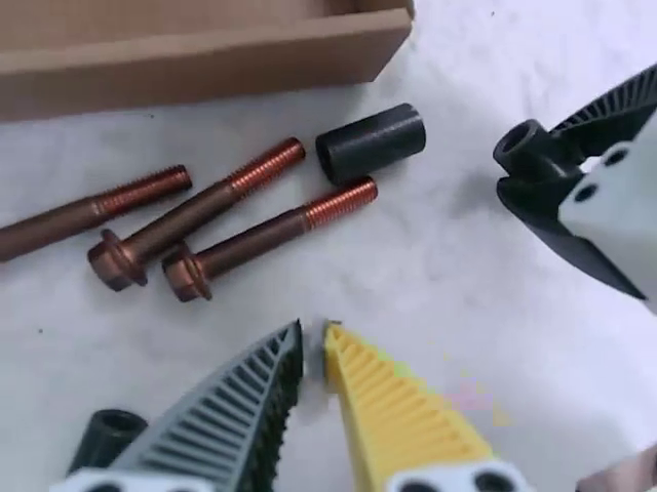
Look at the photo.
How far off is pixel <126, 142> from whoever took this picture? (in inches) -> 5.9in
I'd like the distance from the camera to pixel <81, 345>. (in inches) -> 6.0in
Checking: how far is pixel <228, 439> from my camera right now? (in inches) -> 3.5in
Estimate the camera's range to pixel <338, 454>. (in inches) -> 6.6in
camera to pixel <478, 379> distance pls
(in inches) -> 7.1in
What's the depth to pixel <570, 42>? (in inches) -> 7.2in
